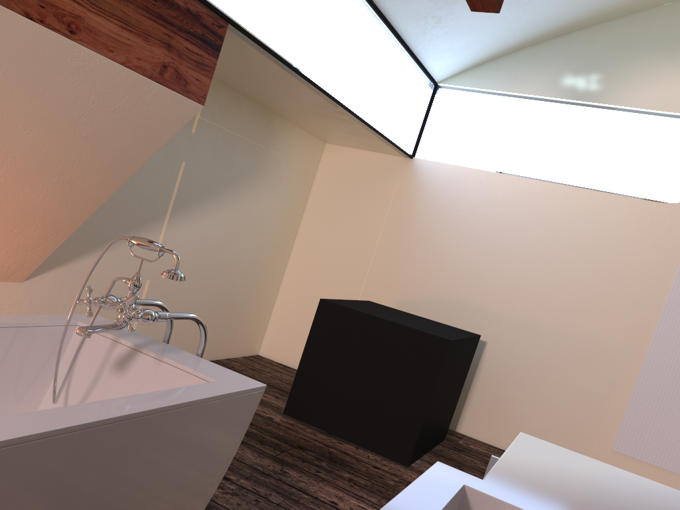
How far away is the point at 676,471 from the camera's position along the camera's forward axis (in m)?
3.79

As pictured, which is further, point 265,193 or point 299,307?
point 299,307

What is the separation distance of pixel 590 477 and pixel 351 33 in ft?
9.76

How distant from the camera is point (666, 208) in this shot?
388cm

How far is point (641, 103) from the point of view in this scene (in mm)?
4006

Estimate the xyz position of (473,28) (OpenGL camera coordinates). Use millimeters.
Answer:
(901, 1693, -3980)

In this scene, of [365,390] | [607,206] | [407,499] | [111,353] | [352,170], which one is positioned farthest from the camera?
[352,170]

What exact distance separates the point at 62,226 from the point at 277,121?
2052 mm

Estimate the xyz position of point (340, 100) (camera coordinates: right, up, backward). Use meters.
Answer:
(0.00, 1.05, -3.48)

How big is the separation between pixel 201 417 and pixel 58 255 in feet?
6.08

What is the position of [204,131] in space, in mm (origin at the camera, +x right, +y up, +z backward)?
(-854, 922, -3698)

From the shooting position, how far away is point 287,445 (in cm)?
325

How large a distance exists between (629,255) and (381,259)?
1.78m

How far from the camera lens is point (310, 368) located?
12.1ft

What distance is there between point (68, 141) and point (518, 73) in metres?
3.34

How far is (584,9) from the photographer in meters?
3.97

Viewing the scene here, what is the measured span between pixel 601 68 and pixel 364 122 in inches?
70.4

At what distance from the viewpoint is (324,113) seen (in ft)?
12.5

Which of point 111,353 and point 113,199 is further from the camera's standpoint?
point 113,199

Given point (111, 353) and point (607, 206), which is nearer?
point (111, 353)

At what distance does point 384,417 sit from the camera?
346cm

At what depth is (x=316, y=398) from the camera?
3652mm

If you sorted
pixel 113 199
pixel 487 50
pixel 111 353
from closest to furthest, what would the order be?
pixel 111 353 → pixel 113 199 → pixel 487 50
